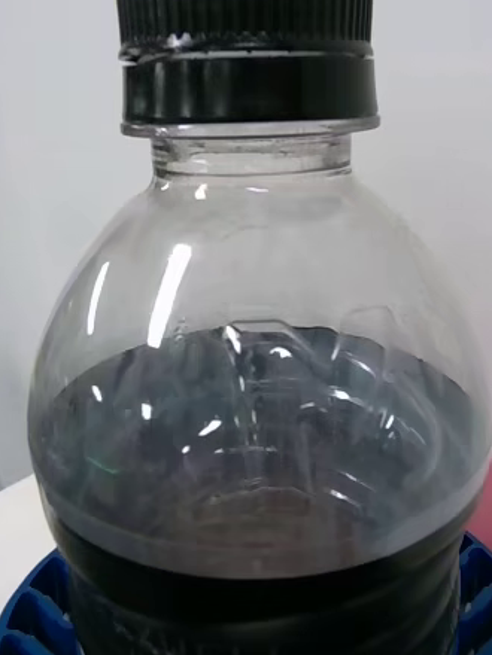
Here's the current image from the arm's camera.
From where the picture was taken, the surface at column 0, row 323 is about 101 cm away.
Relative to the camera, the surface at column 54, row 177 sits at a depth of 70 cm.
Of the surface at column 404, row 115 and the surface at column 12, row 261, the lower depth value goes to the surface at column 404, row 115.
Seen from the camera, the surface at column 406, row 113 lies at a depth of 34 cm.
